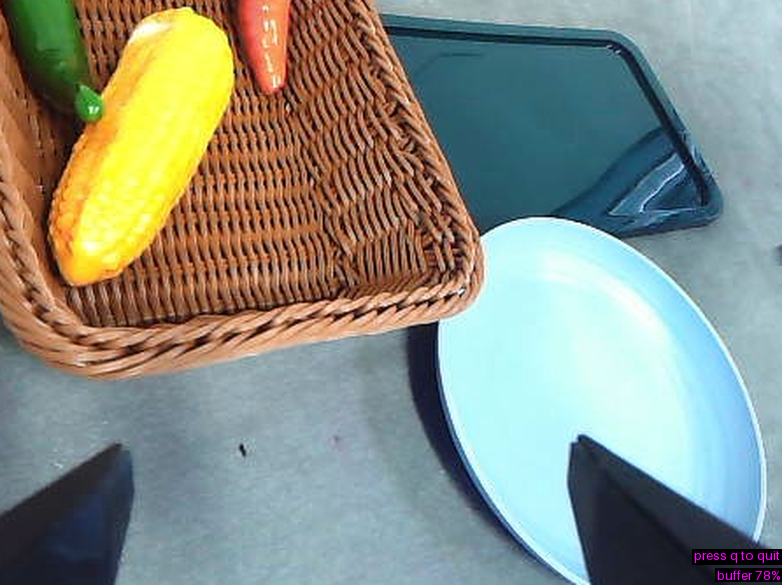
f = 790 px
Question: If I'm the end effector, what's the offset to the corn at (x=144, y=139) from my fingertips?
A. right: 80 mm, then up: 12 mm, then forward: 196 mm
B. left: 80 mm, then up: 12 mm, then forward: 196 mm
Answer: B

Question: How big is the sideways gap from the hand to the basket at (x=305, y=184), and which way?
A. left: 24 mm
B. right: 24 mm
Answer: A

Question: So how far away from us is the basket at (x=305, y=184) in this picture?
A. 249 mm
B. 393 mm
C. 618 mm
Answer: B

